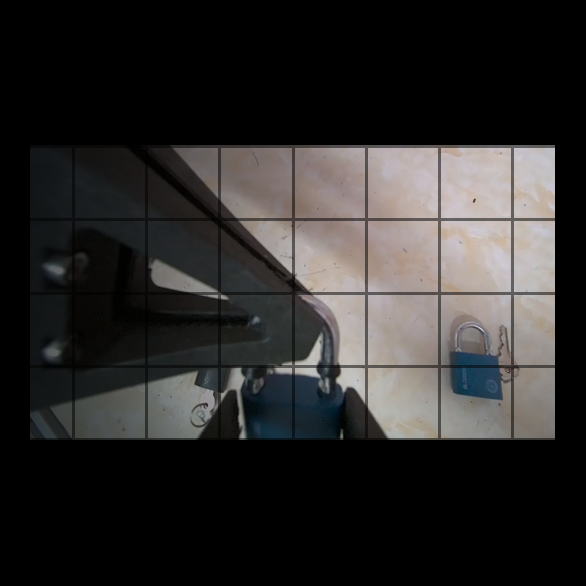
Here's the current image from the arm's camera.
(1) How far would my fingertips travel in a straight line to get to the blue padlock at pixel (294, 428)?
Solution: Something like 0.6 inches.
